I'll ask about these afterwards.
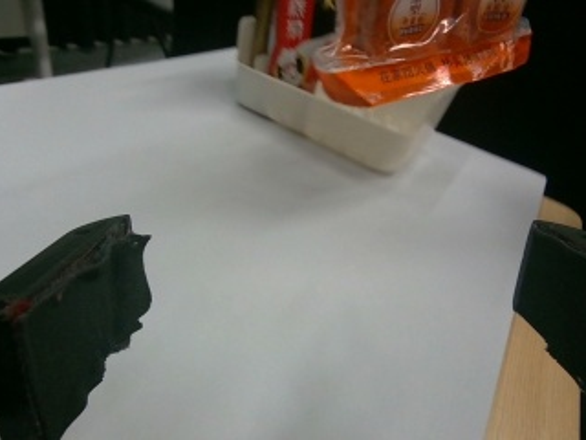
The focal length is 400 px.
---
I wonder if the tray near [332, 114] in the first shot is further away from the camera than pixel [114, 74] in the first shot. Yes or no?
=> no
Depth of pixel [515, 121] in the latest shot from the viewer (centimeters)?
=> Close to 57.4 cm.
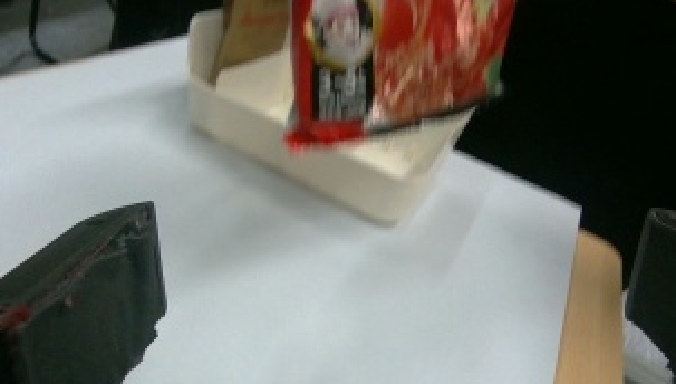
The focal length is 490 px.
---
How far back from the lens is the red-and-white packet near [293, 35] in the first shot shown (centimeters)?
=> I'd estimate 41.8 cm.
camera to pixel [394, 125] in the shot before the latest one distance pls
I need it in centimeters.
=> Roughly 49.6 cm.
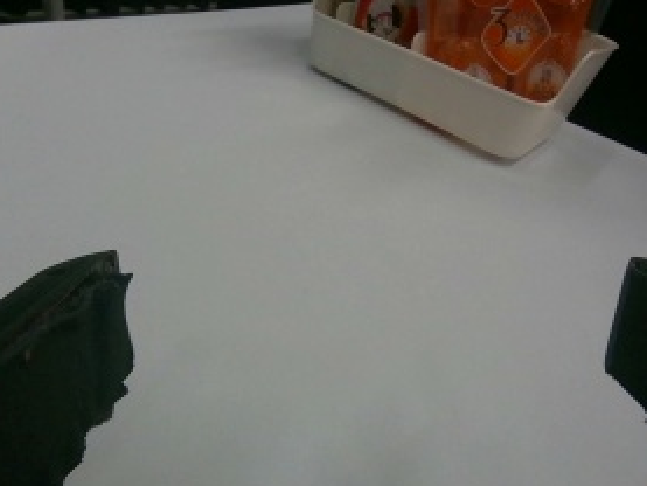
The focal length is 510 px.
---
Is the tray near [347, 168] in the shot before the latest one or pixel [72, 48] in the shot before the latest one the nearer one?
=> Pretty sure it's the tray near [347, 168] in the shot before the latest one.
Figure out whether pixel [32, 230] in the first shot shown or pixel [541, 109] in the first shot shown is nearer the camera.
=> Pretty sure it's pixel [32, 230] in the first shot shown.
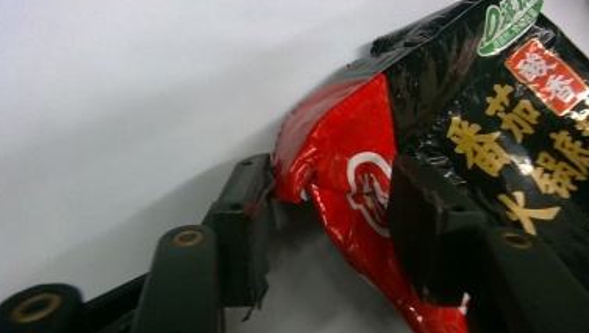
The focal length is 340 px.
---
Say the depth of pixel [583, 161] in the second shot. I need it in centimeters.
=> 58.2 cm from the camera.
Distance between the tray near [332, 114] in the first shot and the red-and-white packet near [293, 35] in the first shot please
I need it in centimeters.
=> Estimated: 9.7 cm.
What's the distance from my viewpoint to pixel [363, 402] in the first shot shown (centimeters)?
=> Approximately 20.8 cm.
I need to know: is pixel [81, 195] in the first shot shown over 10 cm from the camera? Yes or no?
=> yes
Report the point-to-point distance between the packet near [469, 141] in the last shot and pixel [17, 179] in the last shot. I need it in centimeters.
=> Just about 13.6 cm.
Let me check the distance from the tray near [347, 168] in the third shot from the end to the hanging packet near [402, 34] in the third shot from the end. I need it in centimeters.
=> roughly 14.2 cm
